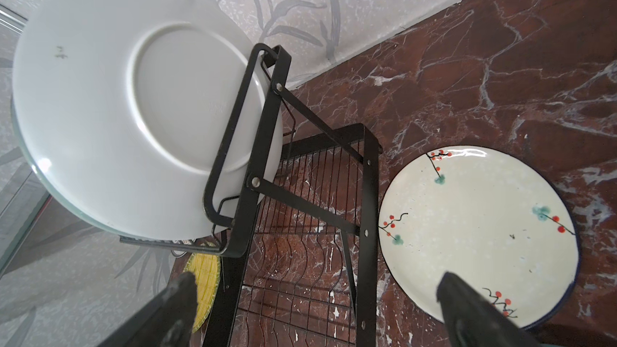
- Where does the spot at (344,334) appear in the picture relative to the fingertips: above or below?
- In the picture, the spot at (344,334) is below the fingertips.
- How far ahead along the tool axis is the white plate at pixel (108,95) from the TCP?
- Estimated 79 millimetres.
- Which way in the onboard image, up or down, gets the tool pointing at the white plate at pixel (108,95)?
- Up from the camera's view.
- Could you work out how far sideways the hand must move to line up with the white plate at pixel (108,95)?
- Estimate: 126 millimetres left.
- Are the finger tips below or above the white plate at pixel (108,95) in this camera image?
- In the camera image, the finger tips are below the white plate at pixel (108,95).
